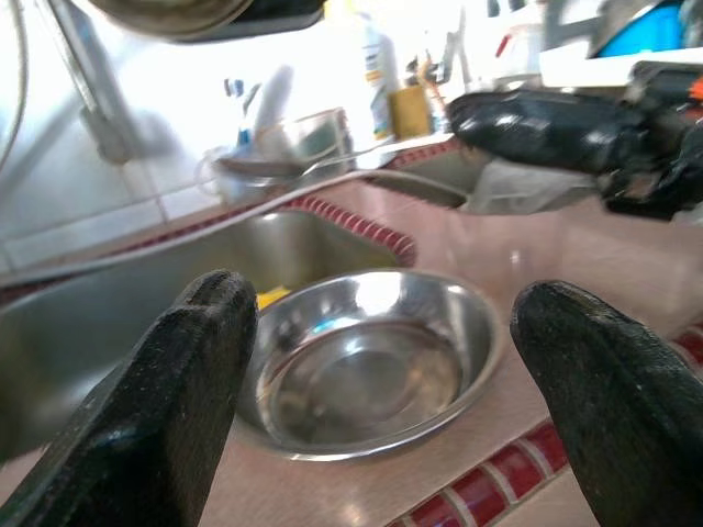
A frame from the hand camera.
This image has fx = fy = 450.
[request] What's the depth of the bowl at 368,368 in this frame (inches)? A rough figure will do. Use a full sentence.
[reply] The bowl at 368,368 lies at roughly 10 inches from the camera.
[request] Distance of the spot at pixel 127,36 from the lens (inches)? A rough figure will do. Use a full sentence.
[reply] Seen from the camera, the spot at pixel 127,36 lies at a depth of 22 inches.
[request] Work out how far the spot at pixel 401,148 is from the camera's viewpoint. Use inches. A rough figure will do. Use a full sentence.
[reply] The image puts the spot at pixel 401,148 at a depth of 27 inches.
